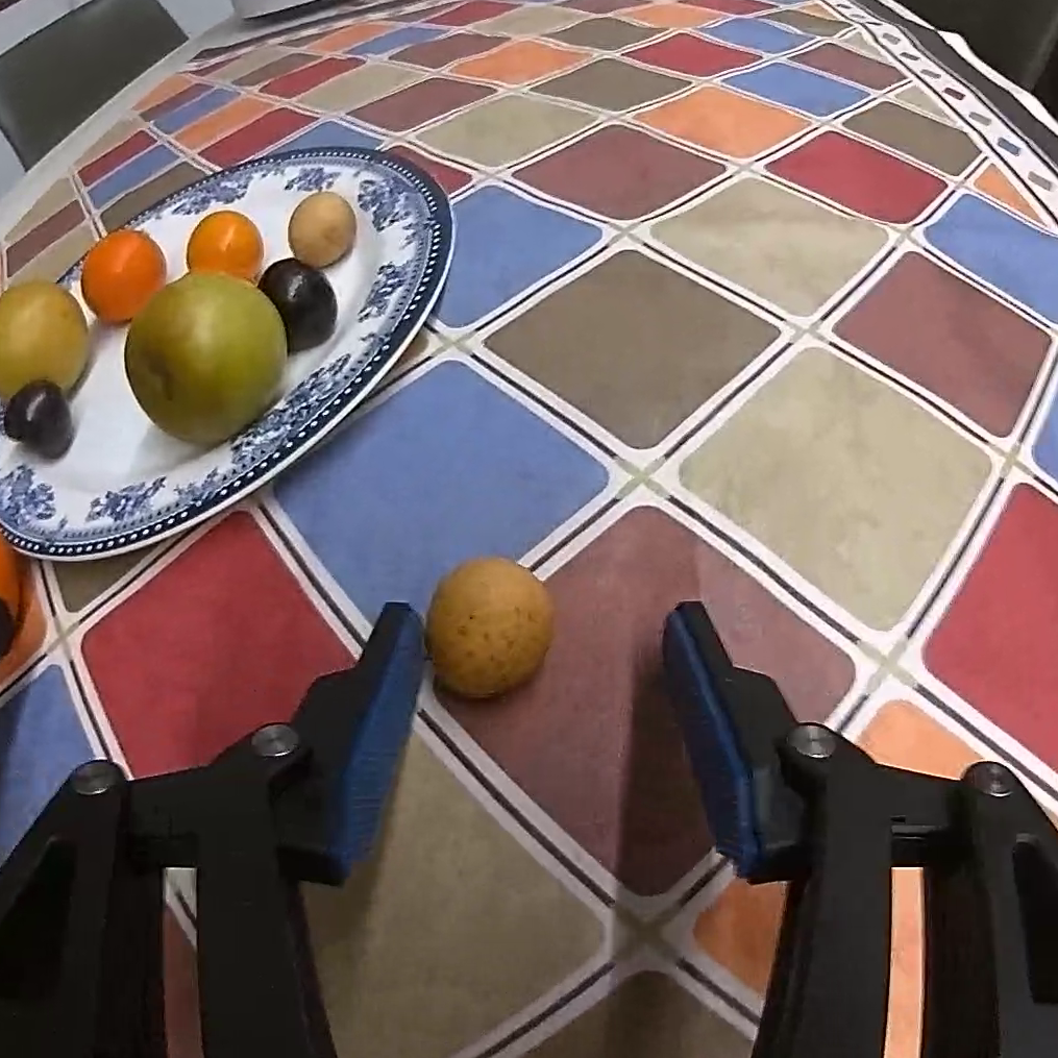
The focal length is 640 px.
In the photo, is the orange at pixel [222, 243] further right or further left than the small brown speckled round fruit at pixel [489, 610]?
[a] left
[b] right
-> [a]
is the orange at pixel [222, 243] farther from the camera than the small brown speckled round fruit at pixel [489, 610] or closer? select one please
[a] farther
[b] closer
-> [a]
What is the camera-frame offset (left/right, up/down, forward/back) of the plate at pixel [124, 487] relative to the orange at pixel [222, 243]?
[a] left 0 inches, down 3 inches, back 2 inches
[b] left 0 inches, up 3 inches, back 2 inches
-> [a]
